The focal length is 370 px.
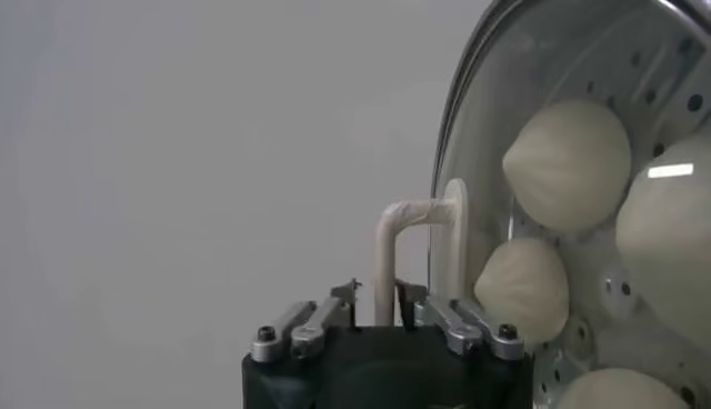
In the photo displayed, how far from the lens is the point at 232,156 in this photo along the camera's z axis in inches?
19.72

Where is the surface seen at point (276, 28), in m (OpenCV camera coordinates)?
(-0.116, -0.254, 0.520)

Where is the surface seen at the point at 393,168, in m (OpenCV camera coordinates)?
(0.051, -0.052, 0.512)

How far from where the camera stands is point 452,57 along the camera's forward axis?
1.729 feet

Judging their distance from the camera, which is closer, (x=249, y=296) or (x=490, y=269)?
(x=490, y=269)

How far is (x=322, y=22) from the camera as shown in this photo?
0.524 metres

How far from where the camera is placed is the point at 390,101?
0.519 meters

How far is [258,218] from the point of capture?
0.495m

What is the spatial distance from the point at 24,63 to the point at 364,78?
0.466m

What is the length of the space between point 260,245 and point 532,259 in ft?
1.156

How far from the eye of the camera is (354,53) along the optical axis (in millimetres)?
522

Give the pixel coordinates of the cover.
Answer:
[472, 107]

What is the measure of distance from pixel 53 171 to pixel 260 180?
0.273 metres

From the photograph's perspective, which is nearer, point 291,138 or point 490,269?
point 490,269

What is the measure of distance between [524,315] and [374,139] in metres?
0.335

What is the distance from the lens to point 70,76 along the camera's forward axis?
49.7cm

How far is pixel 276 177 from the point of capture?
1.647 ft
